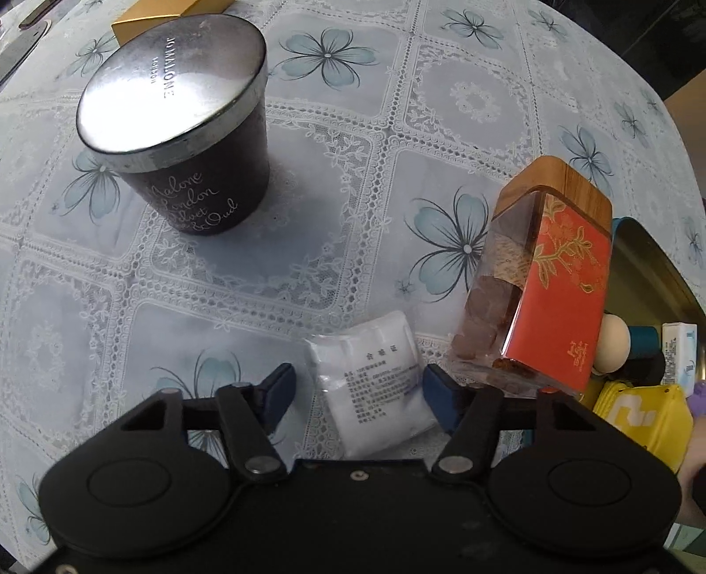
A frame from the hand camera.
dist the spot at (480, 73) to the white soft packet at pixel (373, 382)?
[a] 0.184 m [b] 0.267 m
[b]
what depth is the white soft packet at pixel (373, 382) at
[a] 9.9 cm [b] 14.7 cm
[b]
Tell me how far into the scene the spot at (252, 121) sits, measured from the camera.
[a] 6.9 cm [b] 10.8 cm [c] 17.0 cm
[b]
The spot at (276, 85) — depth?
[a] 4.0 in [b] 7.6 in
[b]
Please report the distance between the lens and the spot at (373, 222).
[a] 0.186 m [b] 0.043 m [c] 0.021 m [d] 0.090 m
[a]
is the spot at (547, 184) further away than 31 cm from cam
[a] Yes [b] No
[b]
